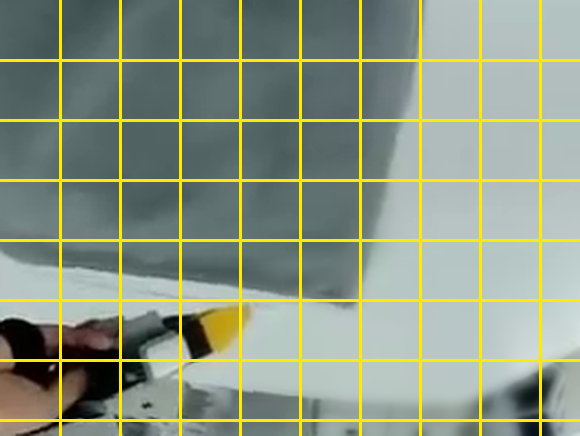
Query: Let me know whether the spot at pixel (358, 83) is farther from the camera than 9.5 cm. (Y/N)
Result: Y
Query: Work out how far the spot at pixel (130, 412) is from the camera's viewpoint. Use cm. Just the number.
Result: 258.8
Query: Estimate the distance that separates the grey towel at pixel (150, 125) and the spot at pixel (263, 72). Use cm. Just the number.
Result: 7.7
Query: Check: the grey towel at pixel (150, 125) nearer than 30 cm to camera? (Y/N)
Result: Y
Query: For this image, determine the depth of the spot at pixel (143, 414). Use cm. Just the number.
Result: 253.4
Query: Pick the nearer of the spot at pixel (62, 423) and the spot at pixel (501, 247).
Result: spot at pixel (62, 423)
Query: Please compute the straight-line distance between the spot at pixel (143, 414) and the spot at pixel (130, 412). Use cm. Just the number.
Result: 11.9
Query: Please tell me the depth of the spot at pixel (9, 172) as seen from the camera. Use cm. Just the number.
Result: 30.6
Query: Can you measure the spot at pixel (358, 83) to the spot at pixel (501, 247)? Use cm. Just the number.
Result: 20.3
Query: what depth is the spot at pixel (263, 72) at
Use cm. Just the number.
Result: 20.8
